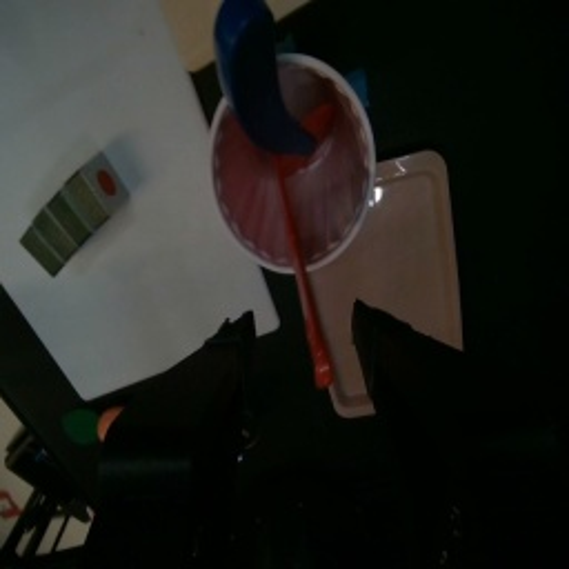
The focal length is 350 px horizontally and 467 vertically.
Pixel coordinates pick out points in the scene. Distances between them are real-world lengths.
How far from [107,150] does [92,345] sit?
0.181 metres

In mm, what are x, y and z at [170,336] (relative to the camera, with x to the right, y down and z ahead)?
(-129, 42, 382)

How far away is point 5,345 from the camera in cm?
39.7

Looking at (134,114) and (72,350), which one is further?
(72,350)

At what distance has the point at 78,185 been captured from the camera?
279 mm

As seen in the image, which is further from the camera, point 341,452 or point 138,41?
point 341,452

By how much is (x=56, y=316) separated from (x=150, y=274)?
12.4 cm

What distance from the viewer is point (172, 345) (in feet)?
1.268

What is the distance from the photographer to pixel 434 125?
10.85 inches

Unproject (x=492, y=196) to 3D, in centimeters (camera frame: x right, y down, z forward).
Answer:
(17.6, -5.7, 29.5)

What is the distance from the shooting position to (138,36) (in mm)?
265

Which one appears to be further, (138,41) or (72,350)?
(72,350)

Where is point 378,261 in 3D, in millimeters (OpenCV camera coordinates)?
(86, -17, 324)

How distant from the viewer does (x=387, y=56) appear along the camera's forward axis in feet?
0.848

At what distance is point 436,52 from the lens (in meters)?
0.256

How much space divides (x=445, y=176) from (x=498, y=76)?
0.209ft

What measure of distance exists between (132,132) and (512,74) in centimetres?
30.4

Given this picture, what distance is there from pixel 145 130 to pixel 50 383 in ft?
0.931

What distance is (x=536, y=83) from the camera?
0.851 ft

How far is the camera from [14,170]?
314 millimetres

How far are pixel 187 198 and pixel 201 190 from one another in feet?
0.048
